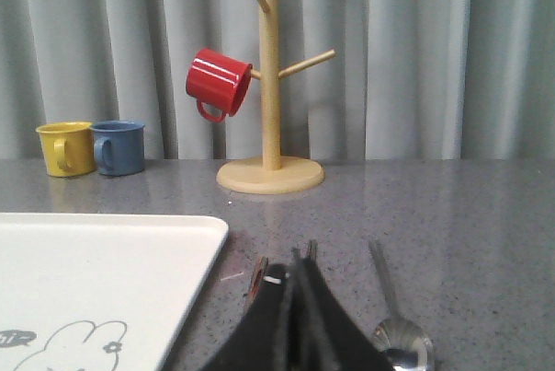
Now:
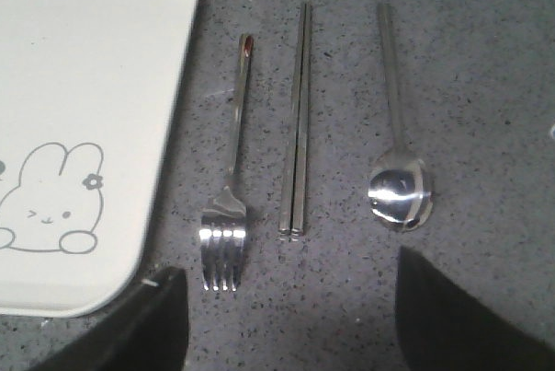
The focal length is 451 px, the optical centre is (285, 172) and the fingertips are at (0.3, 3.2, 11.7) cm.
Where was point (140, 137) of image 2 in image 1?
[162, 318]
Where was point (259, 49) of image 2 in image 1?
[273, 265]
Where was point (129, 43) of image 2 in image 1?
[166, 261]
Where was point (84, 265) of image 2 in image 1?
out of view
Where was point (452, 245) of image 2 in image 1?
out of view
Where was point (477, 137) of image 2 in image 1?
[469, 322]
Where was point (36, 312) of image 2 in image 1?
out of view
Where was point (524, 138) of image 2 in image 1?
[513, 322]
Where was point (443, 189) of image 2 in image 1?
[445, 358]
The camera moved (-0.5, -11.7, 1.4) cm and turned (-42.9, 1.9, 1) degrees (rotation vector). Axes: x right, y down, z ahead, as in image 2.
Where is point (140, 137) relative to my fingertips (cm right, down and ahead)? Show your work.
Match in image 1: (162, 318)
Lens distortion: small
With the camera's turn undone = (162, 318) rotated by (42.9, -1.9, -1) degrees = (138, -36)
Shift in y = -36 - 137 = -173 px
Pixels from centre = -36 - 172 = -208 px
Depth = (focal length * move down - pixels from centre * move ahead) / shift = (451 * (-11.7) - (-208) * 1.4) / (-173) = (-5276.7 - (-291.2)) / (-173) = -4985.5 / (-173) = 28.8 cm
Right of the camera = (x - centre x) * depth / focal length = (140 - 285) * 28.8 / 451 = -9.3 cm
Down from the camera = (y - centre y) * depth / focal length = (137 - 172) * 28.8 / 451 = -2.2 cm
From the fingertips = (right, down, depth) - fingertips = (-9.3, -2.2, 28.8) - (0.3, 3.2, 11.7) = (-9.6, -5.4, 17.1) cm
Is that point where the fingertips would close? no
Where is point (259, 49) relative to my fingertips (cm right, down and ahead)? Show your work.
Match in image 1: (273, 265)
Lens distortion: small
With the camera's turn undone = (273, 265) rotated by (42.9, -1.9, -1) degrees = (253, -101)
Shift in y = -101 - 49 = -150 px
Pixels from centre = -101 - 172 = -273 px
Depth = (focal length * move down - pixels from centre * move ahead) / shift = (451 * (-11.7) - (-273) * 1.4) / (-150) = (-5276.7 - (-382.2)) / (-150) = -4894.5 / (-150) = 32.6 cm
Right of the camera = (x - centre x) * depth / focal length = (259 - 285) * 32.6 / 451 = -1.9 cm
Down from the camera = (y - centre y) * depth / focal length = (49 - 172) * 32.6 / 451 = -8.9 cm
From the fingertips = (right, down, depth) - fingertips = (-1.9, -8.9, 32.6) - (0.3, 3.2, 11.7) = (-2.2, -12.1, 20.9) cm
Is that point where the fingertips would close? no
